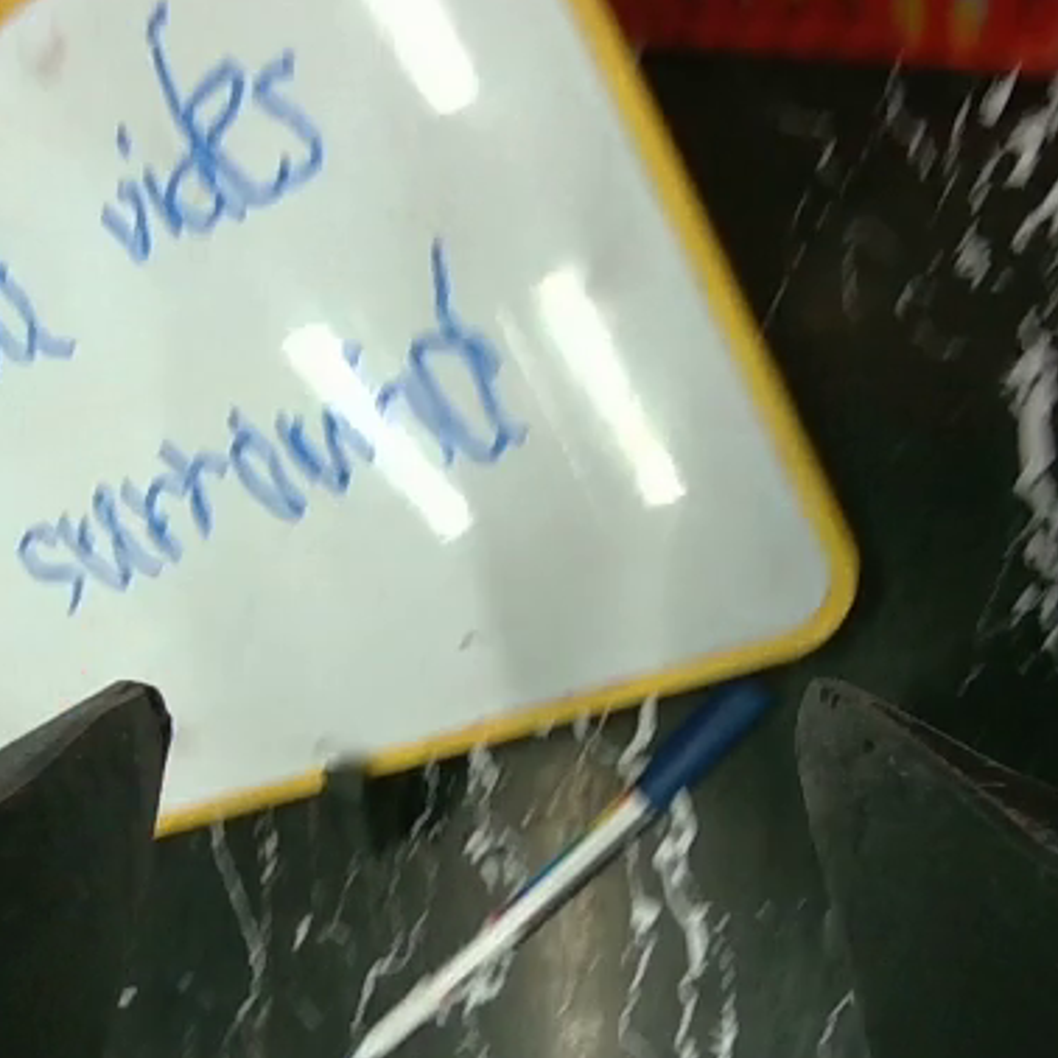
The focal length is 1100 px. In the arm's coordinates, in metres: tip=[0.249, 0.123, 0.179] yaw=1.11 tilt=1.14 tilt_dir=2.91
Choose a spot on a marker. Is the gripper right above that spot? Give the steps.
Marker: pixel (737, 709)
Spot straight below the gripper: (764, 764)
Offset right in the image: about -0.006 m
Offset up in the image: about 0.015 m
Image right, in the arm's axes = (cos(yaw), sin(yaw)) = (cos(1.11), sin(1.11)) = (0.445, 0.896)
Image up, in the arm's axes = (-sin(yaw), cos(yaw)) = (-0.896, 0.445)
Move = offset right * image right + offset up * image up = -0.006 * (0.445, 0.896) + 0.015 * (-0.896, 0.445) = (-0.016, 0.001) m
Goal = tip + move = (0.249, 0.123) + (-0.016, 0.001) = (0.233, 0.124) m
Distance to move = sqrt((-0.016)^2 + 0.001^2) = 0.016 m
Lined up (within 0.02 m)? 0.016 < 0.02, so yes
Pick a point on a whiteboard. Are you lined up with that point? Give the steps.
Whiteboard: pixel (256, 337)
Spot straight below the gripper: (764, 764)
Offset right in the image: about -0.091 m
Offset up in the image: about 0.099 m
Image right, in the arm's axes = (cos(yaw), sin(yaw)) = (cos(1.11), sin(1.11)) = (0.445, 0.896)
Image up, in the arm's axes = (-sin(yaw), cos(yaw)) = (-0.896, 0.445)
Move = offset right * image right + offset up * image up = -0.091 * (0.445, 0.896) + 0.099 * (-0.896, 0.445) = (-0.129, -0.037) m
Goal = tip + move = (0.249, 0.123) + (-0.129, -0.037) = (0.120, 0.086) m
Distance to move = sqrt((-0.129)^2 + (-0.037)^2) = 0.134 m
Lined up (within 0.02 m)? 0.134 >= 0.02, so no
